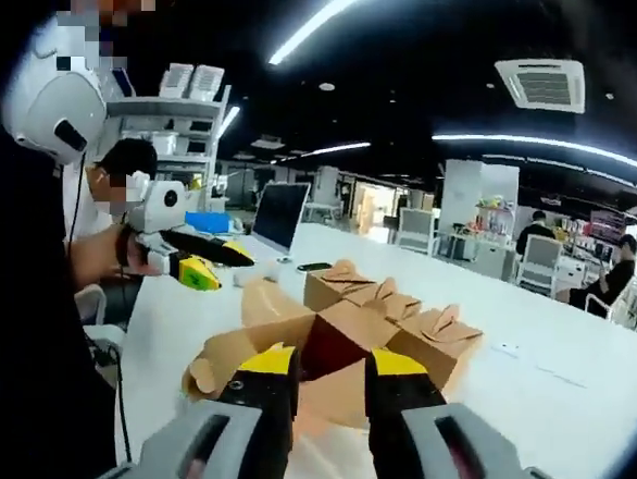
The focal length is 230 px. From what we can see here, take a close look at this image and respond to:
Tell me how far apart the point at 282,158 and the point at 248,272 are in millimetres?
5307

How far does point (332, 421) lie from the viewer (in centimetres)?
11.4

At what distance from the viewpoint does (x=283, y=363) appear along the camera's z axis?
0.277ft

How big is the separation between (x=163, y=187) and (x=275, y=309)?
8.31 inches

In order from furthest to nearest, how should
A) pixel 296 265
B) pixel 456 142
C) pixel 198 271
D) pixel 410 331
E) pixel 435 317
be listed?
pixel 456 142, pixel 296 265, pixel 435 317, pixel 410 331, pixel 198 271

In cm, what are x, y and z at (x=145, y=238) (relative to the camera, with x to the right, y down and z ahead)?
(-20.8, -0.2, 21.7)

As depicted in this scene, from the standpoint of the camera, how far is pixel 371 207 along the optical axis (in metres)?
5.193

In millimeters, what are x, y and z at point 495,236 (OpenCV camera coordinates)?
(2548, -52, 2604)

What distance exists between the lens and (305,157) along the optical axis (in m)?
5.317

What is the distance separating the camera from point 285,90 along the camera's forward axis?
2996 millimetres

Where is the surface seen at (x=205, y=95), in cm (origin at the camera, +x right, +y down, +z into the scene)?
(-110.8, -139.1, 170.3)

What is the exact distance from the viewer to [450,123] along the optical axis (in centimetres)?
290.2

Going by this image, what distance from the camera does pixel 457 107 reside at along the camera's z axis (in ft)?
7.717

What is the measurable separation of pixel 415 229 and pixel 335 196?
115.77 inches

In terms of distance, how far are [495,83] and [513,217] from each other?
6.987 ft

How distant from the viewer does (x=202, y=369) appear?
151mm

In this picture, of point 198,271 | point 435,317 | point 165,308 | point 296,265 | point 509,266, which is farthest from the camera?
point 509,266

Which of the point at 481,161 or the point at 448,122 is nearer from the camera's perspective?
the point at 448,122

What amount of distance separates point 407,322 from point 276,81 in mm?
3484

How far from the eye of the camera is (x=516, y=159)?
313.8 centimetres

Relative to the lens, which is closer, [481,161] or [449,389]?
[449,389]

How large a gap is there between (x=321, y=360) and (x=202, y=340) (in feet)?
0.601
